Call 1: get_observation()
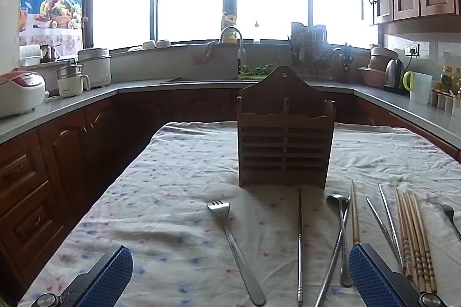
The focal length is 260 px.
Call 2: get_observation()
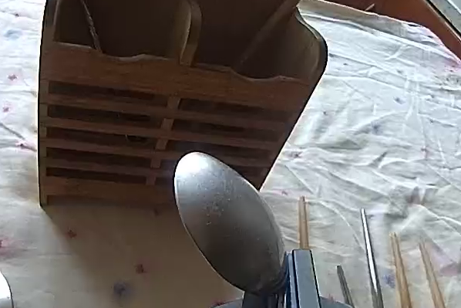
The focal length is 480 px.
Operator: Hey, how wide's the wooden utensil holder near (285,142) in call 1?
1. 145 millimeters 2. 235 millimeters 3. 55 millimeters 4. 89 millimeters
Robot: 1. 145 millimeters
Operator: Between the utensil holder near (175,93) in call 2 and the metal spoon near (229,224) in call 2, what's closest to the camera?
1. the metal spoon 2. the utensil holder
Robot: 1. the metal spoon
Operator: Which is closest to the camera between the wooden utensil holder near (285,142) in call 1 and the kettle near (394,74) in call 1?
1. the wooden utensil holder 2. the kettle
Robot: 1. the wooden utensil holder
